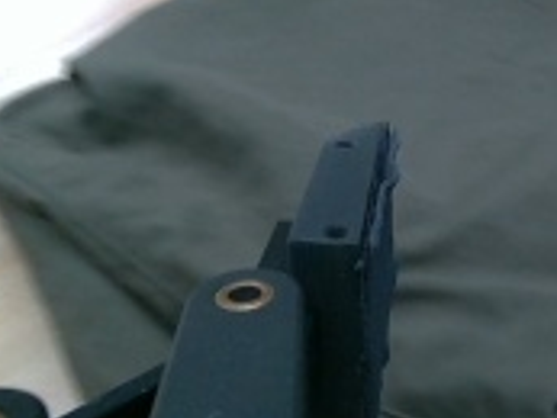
Input: In this image, is the garment located at (x=519, y=33) over 17 centimeters away from the camera? Reply YES or NO.
Output: YES
Input: Of the spot at pixel (x=75, y=165) and the spot at pixel (x=297, y=262), which sits deeper in the scene? Tell me briefly.
Output: The spot at pixel (x=75, y=165), I'd say.
Input: What's the distance to the spot at pixel (x=468, y=94) from the camera position? Tell me briefly.
Output: 22.8 centimeters or so.
Input: Which is further off, the spot at pixel (x=548, y=223) or the spot at pixel (x=436, y=409)? Tell me briefly.
Output: The spot at pixel (x=548, y=223) lies farther out.
Input: Find the depth of the spot at pixel (x=519, y=36). Tell me briefly.
Output: I'd estimate 24.1 centimeters.
Input: From this vantage point, how far off is the spot at pixel (x=362, y=59)? Tell me briefly.
Output: 23.6 centimeters from the camera.
Input: How far is the garment located at (x=519, y=33) from the spot at pixel (x=548, y=223)? Tell me briefly.
Output: Estimated: 8.1 centimeters.
